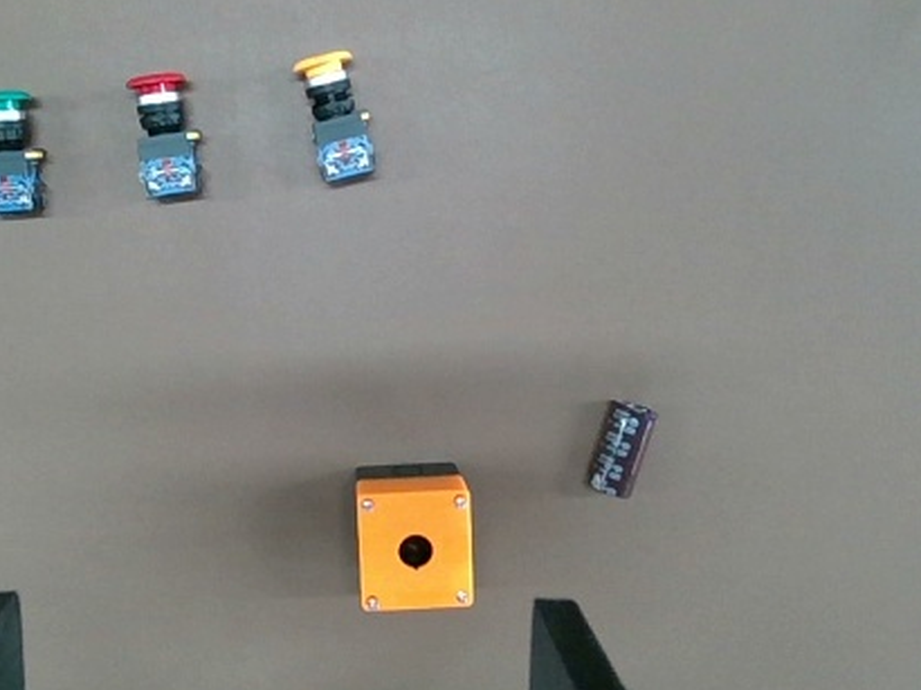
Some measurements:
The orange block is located 39.6 centimetres from the end effector's fingertips.
